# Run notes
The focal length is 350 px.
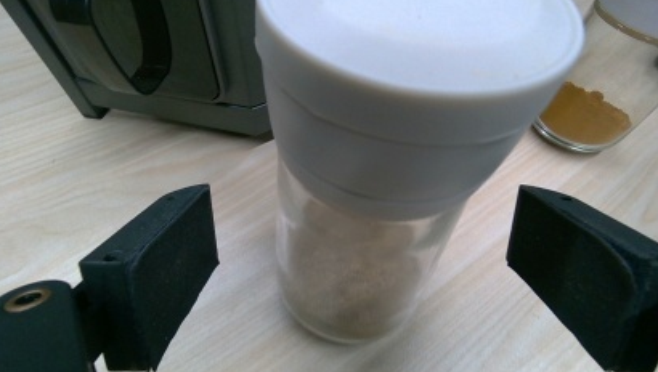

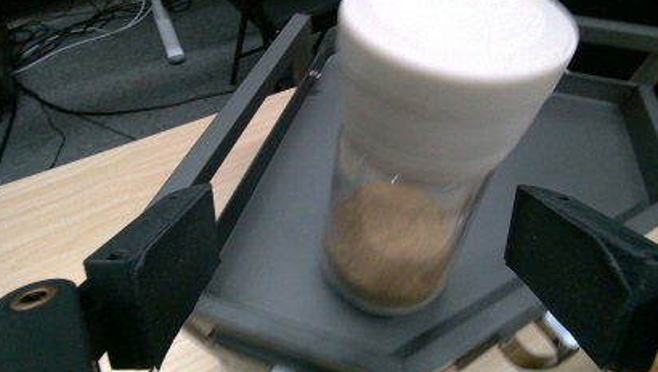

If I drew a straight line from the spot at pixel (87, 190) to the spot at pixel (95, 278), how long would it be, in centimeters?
around 39.8 cm
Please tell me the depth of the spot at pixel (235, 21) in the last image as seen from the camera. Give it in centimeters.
around 209.1 cm
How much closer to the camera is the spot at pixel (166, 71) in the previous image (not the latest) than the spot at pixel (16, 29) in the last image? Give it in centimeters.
180.0 cm
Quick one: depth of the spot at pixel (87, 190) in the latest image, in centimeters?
around 38.7 cm
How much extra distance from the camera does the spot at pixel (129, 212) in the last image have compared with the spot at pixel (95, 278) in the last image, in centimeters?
around 30.6 cm
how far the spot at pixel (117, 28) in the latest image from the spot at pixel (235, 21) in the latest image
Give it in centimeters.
around 67.6 cm
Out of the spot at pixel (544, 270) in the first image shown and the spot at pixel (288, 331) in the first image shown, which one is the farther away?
the spot at pixel (288, 331) in the first image shown
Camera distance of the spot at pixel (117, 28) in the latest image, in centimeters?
around 201.8 cm
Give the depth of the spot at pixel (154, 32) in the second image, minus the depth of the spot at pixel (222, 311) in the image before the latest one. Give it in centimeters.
184.8 cm
